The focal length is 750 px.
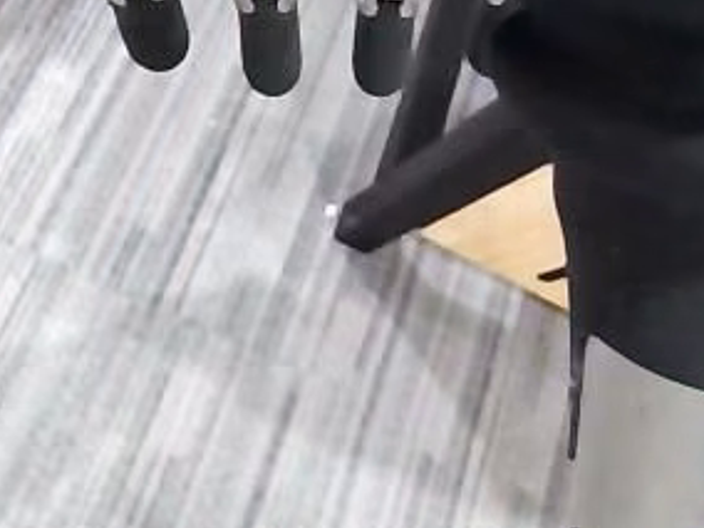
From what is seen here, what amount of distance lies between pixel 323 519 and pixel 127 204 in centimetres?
31.4

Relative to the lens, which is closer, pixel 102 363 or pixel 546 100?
pixel 546 100

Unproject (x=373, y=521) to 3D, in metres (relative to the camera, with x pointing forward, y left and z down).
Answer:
(0.652, -0.018, 0.226)

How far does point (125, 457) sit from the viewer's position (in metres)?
0.58

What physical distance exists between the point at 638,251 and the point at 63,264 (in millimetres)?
583

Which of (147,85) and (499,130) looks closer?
(499,130)

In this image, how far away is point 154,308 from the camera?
61.8cm

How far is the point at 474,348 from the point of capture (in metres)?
0.73

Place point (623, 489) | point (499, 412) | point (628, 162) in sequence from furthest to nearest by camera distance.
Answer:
point (499, 412)
point (623, 489)
point (628, 162)

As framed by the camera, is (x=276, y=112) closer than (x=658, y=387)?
No

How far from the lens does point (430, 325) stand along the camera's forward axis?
0.72 m

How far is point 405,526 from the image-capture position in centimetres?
66.3

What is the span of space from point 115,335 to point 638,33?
58.5 cm

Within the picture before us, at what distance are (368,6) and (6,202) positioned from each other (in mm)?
509

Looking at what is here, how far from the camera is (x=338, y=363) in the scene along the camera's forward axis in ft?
2.20

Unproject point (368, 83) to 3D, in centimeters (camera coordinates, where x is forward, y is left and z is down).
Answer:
(19.2, -0.4, -4.6)

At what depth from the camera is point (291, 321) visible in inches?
26.02

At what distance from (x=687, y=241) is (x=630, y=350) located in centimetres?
1.8

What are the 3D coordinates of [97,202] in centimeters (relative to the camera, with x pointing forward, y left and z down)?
(61.8, 21.2, -5.1)

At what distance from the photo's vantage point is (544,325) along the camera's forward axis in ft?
2.53

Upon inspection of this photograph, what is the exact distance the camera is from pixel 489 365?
2.407ft

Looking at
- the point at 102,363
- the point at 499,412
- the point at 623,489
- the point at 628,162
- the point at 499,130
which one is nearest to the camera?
the point at 628,162

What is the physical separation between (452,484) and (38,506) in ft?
1.16
